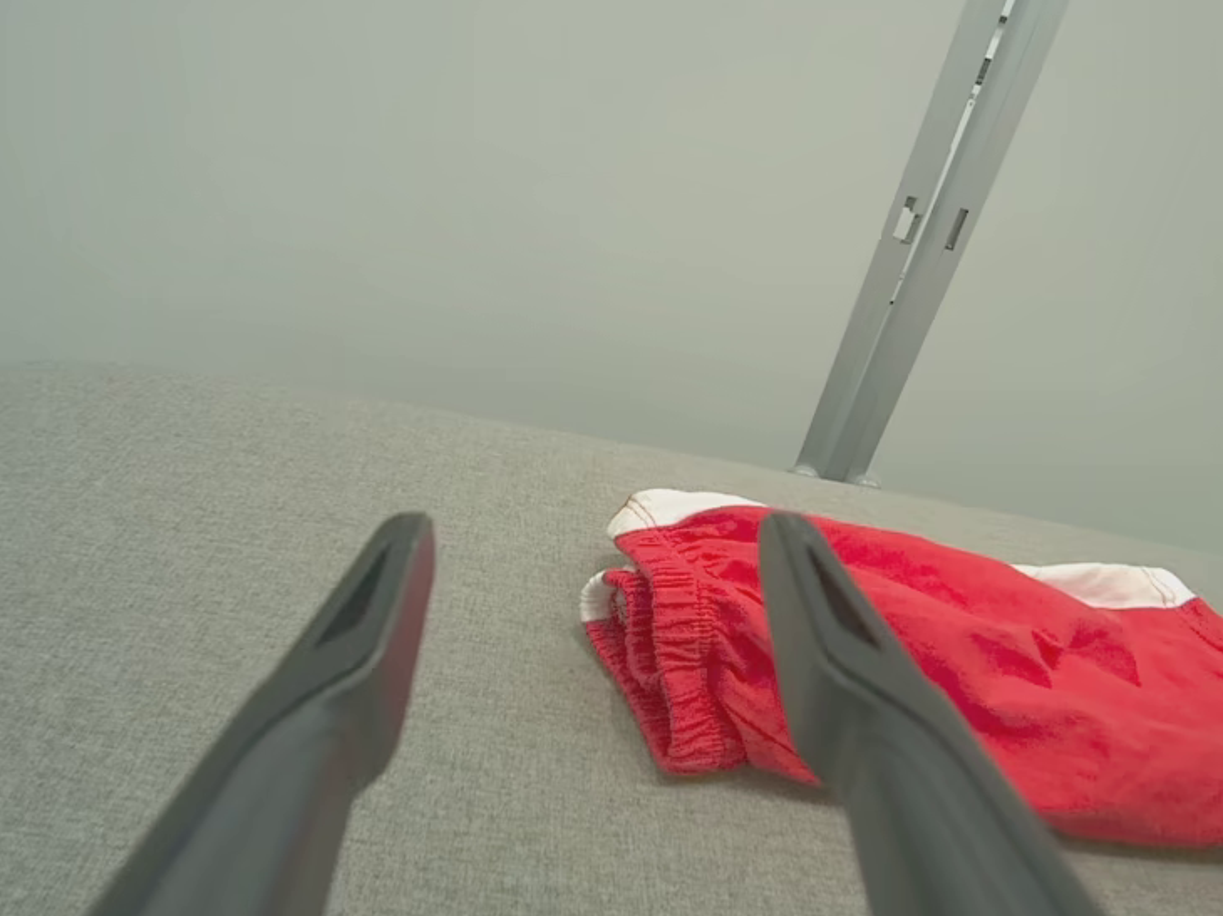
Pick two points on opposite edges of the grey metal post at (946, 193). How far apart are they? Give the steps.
Real size ≈ 7.1 cm
Edge pixels: (904, 177), (981, 207)
Apparent size = √((981 - 904)² + (207 - 177)²) = 83 px
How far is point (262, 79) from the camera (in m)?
0.638
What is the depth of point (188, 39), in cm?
62.3
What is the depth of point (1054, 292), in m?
0.718
